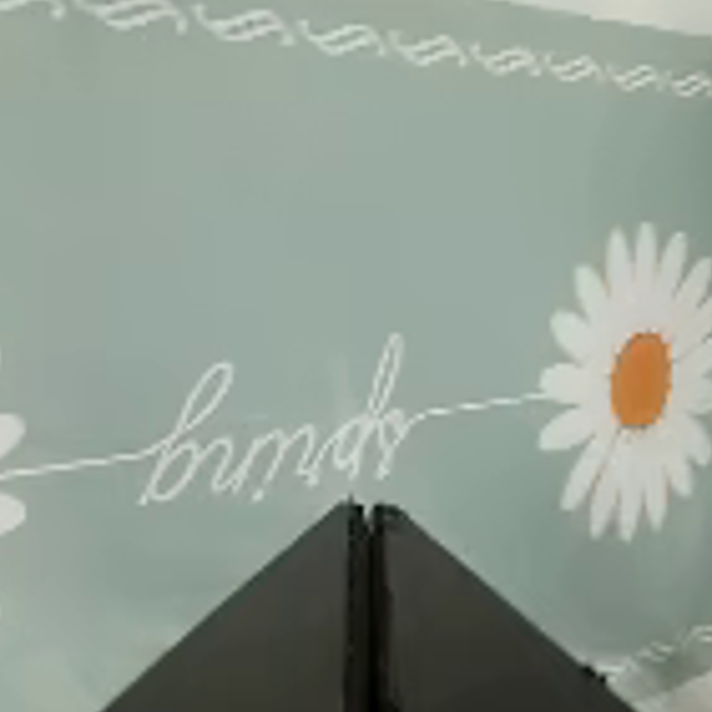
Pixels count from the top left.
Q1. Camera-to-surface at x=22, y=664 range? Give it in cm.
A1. 30.1 cm

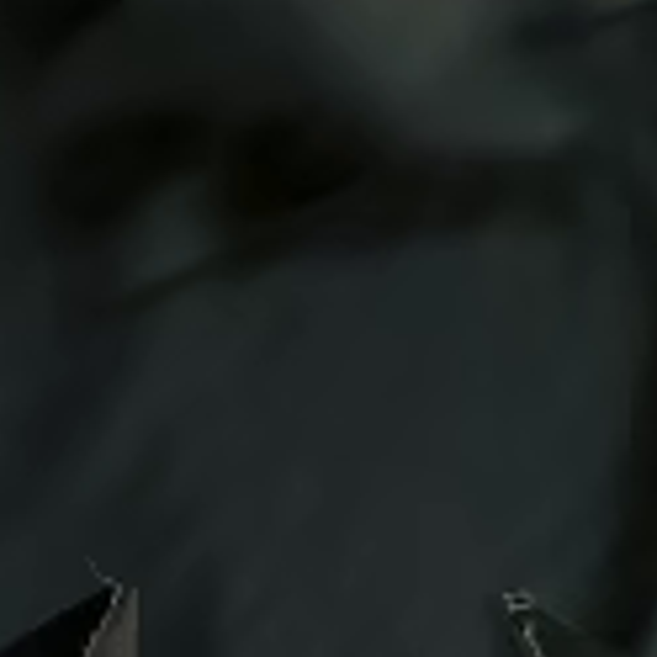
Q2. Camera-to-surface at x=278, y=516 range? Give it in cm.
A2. 36.3 cm

